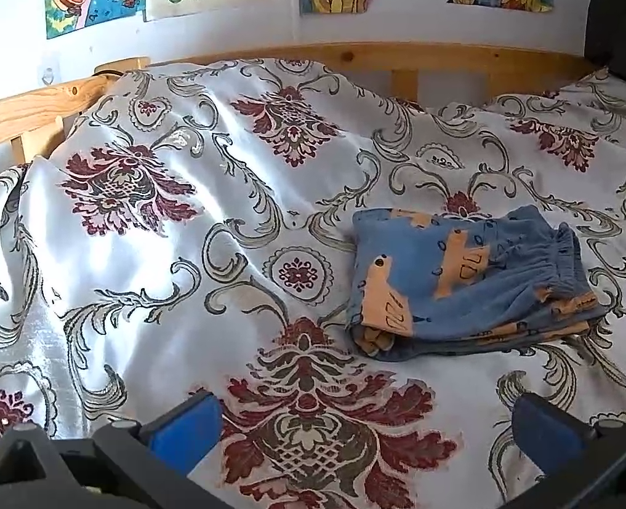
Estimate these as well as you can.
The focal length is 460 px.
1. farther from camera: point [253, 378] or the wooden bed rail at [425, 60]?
The wooden bed rail at [425, 60]
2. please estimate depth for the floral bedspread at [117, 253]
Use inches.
13.7 in
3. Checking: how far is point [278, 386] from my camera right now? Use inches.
11.4 in
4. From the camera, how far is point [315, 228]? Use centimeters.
47.8 cm
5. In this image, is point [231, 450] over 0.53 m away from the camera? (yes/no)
No
